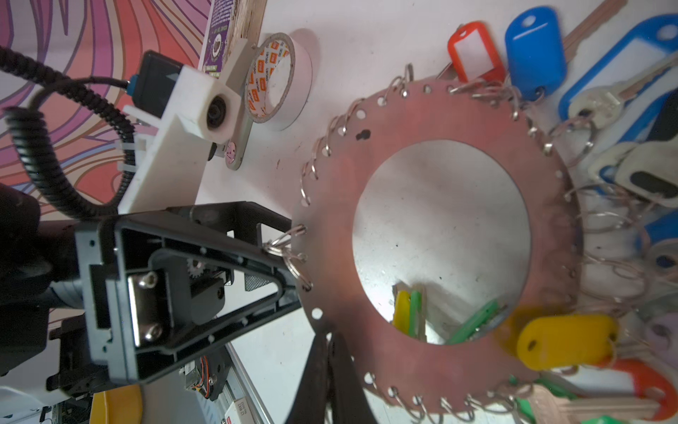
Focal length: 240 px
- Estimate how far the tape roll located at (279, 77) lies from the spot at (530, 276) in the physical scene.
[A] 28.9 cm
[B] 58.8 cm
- A
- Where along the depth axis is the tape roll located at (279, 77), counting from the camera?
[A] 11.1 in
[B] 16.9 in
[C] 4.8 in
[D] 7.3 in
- A
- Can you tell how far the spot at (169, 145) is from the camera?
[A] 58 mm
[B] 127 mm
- B
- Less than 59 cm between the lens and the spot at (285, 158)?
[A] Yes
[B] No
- A
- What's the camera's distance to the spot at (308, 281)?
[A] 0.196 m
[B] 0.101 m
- B
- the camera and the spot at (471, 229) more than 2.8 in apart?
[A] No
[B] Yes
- B
